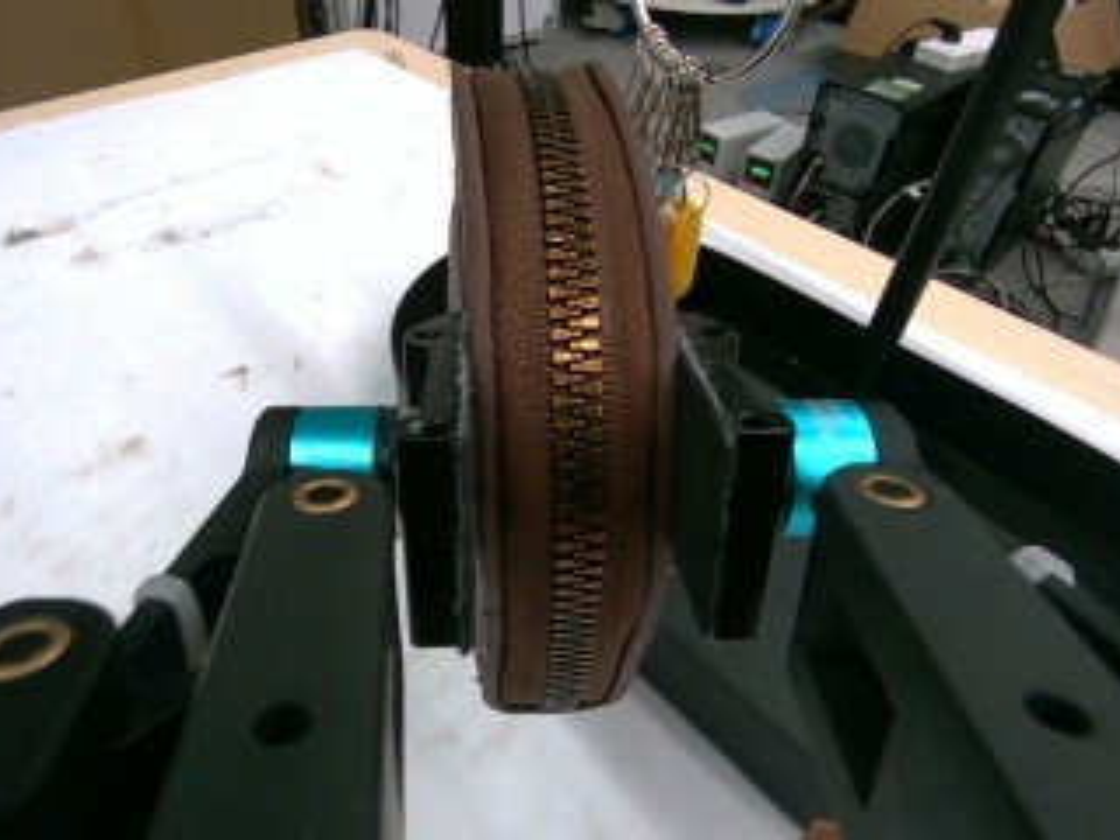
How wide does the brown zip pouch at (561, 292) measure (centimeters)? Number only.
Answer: 2.4
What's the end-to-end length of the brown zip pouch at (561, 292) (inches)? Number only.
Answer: 3.6
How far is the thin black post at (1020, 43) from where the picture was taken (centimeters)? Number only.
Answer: 19.2
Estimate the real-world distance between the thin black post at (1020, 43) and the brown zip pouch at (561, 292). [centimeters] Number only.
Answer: 17.9
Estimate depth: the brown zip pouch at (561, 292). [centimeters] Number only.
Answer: 9.1
